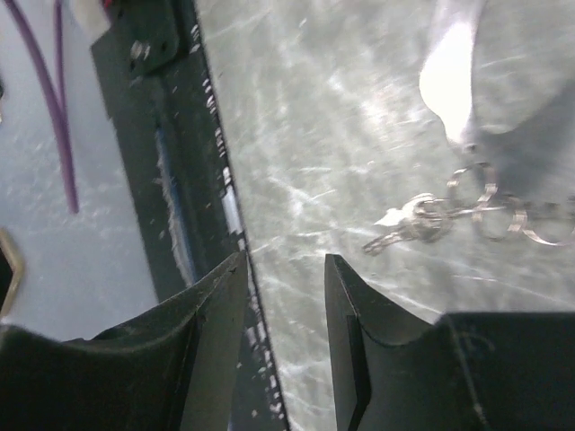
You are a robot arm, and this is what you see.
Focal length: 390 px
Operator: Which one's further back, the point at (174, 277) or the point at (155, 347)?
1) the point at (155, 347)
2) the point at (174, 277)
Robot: 2
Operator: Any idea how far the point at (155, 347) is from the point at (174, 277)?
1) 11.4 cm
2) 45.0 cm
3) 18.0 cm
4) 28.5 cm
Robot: 4
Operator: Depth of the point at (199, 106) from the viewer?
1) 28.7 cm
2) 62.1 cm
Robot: 1
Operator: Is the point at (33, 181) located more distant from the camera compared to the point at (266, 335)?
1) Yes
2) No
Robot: 1
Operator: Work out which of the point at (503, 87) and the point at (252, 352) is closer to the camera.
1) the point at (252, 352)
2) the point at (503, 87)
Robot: 2
